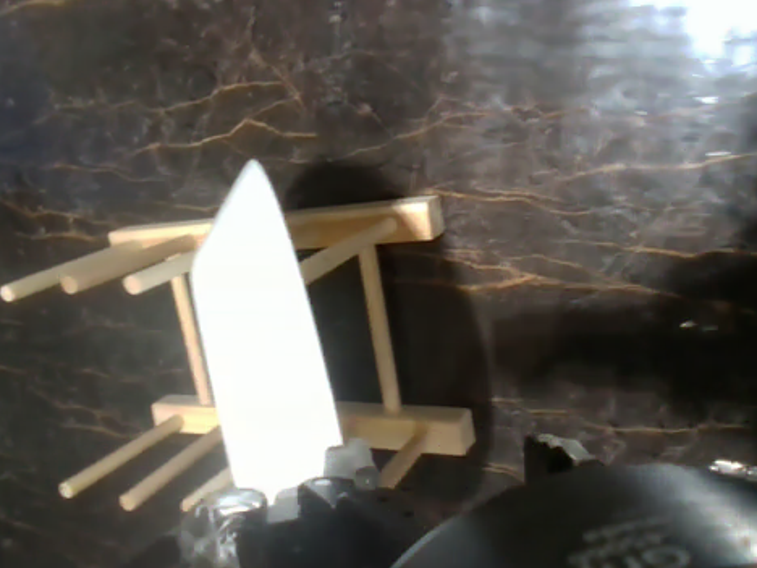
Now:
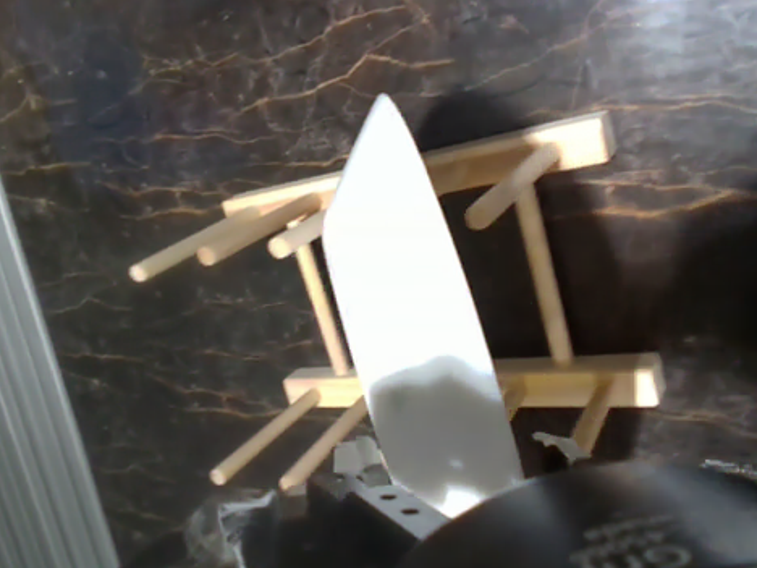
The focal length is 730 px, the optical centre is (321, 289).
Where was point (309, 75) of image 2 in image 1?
[197, 129]
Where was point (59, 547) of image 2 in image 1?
out of view
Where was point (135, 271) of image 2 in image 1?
[4, 291]
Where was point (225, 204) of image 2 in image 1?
[111, 235]
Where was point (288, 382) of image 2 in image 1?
[156, 407]
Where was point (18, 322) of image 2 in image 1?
out of view
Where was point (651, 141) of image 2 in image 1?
[471, 226]
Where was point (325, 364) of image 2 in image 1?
[192, 393]
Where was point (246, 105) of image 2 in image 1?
[139, 148]
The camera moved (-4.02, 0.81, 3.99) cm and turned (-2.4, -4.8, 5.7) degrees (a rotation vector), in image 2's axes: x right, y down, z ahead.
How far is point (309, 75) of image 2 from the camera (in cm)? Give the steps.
Match in image 1: (197, 129)
Lens distortion: small
With the camera's turn undone = (197, 129) rotated by (2.4, 4.8, -5.7) degrees = (241, 109)
Shift in x = 241 - 309 = -68 px
Pixels from centre = 241 - 321 = -80 px
Depth = (focal length * move right - pixels from centre * move ahead) / shift = (730 * (-4.02) - (-80) * 3.99) / (-68) = (-2934.6 - (-319.2)) / (-68) = -2615.4 / (-68) = 38.5 cm
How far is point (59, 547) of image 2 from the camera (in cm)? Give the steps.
Match in image 1: out of view, so can't triangulate
Depth: about 71.4 cm
